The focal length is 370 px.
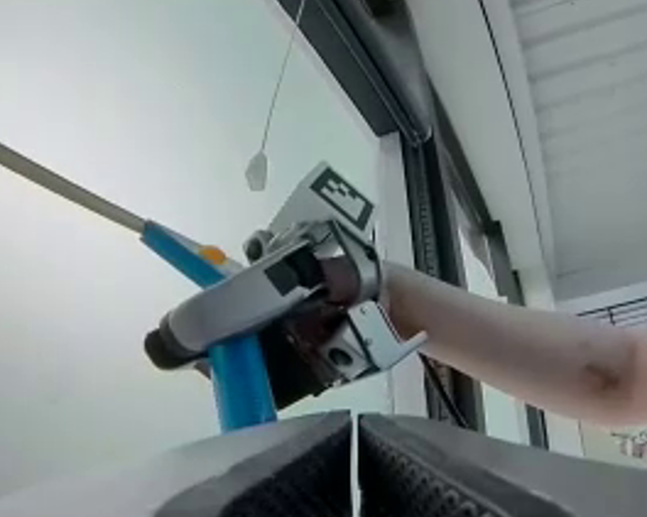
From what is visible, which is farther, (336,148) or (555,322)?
(336,148)

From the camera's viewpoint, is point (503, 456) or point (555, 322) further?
point (555, 322)

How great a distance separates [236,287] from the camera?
19.5cm

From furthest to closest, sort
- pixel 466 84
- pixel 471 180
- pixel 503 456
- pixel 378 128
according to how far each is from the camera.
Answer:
pixel 471 180
pixel 466 84
pixel 378 128
pixel 503 456

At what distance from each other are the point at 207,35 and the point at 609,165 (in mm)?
2699

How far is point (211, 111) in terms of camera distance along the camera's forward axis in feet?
1.25

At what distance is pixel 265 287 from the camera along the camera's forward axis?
206mm

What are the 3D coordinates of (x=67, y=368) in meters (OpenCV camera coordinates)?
(-0.169, 0.074, 0.217)

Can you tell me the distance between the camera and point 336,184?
28.4 centimetres

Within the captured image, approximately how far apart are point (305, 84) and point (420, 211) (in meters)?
0.30

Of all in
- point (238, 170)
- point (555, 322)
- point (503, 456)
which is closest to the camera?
point (503, 456)

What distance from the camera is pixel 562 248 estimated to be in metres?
3.00

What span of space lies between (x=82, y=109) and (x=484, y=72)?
5.179 feet

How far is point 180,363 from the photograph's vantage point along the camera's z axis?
0.646 feet

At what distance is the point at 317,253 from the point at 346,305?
0.138 ft

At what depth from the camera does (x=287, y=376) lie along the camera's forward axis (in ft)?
0.87

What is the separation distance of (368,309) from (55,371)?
0.21m

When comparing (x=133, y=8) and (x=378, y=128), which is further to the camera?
(x=378, y=128)

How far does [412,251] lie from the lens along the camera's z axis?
0.62 meters

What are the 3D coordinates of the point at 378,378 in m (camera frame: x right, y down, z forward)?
(0.080, 0.178, 0.529)

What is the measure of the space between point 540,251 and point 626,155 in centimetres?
96.7

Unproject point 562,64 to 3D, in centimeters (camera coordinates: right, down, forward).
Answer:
(119.4, -96.7, 149.7)

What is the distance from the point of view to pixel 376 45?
0.56 metres
